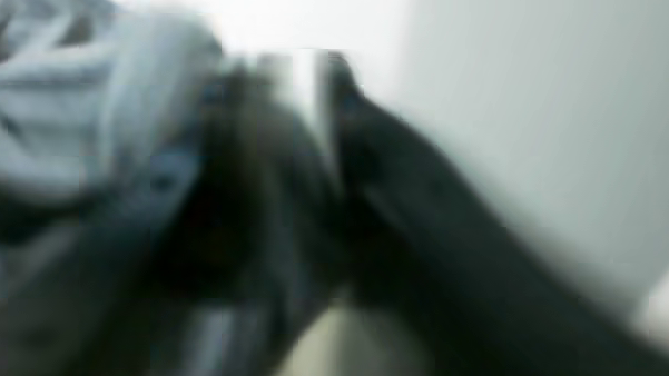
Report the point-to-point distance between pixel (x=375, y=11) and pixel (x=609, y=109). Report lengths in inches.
4.5 inches.

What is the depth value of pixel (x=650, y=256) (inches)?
10.0 inches.

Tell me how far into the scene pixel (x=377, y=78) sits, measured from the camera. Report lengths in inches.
11.0 inches.

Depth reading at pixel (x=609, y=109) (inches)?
10.9 inches.

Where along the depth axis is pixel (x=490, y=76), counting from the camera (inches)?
11.1 inches.

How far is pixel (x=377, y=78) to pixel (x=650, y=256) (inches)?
5.2 inches.

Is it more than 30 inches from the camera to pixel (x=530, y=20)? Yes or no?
No.

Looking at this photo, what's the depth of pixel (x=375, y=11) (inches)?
11.6 inches.

